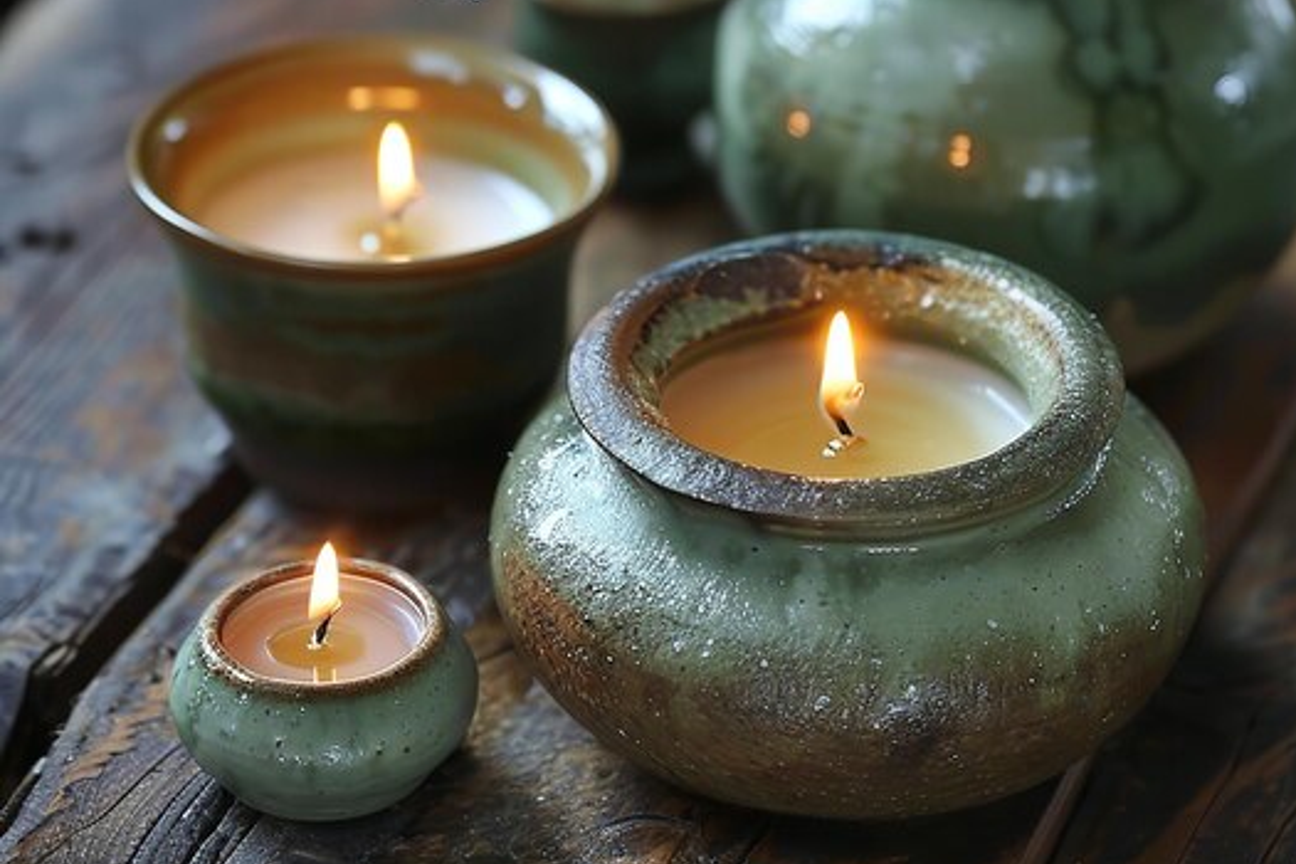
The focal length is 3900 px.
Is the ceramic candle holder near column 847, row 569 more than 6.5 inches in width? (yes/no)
No

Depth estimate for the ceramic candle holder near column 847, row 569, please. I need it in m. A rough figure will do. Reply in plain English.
The ceramic candle holder near column 847, row 569 is at a depth of 0.61 meters.

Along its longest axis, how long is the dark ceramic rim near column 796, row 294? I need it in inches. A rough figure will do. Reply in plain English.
From one end to the other, the dark ceramic rim near column 796, row 294 is roughly 4 inches.

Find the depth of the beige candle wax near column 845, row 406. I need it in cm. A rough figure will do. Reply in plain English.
The beige candle wax near column 845, row 406 sits 65 centimeters from the camera.

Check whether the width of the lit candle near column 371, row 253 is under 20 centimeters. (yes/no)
Yes

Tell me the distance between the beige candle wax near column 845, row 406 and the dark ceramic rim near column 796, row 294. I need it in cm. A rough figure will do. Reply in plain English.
From the beige candle wax near column 845, row 406 to the dark ceramic rim near column 796, row 294 it is 3 centimeters.

